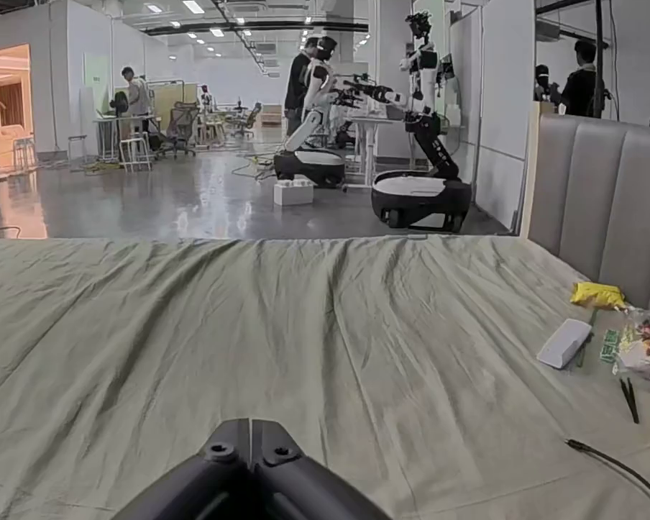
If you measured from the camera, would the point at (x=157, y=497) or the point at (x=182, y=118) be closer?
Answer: point at (x=157, y=497)
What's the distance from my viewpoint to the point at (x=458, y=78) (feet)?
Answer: 12.0
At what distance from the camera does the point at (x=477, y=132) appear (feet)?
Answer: 11.0
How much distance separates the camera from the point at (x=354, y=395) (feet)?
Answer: 1.6
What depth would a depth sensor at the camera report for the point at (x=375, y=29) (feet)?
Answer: 17.5
